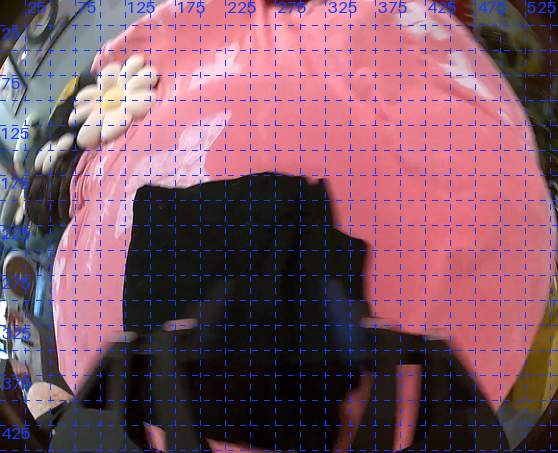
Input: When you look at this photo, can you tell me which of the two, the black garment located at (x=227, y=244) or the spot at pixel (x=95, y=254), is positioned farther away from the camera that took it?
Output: That would be the spot at pixel (x=95, y=254).
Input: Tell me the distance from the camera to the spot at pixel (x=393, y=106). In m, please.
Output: Its depth is about 0.262 metres.
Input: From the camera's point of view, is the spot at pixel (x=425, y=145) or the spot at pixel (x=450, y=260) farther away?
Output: The spot at pixel (x=425, y=145) is the farther one.
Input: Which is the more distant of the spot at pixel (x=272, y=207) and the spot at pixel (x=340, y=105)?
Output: The spot at pixel (x=340, y=105) is more distant.
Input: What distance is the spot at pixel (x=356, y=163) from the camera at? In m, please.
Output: Roughly 0.250 metres.
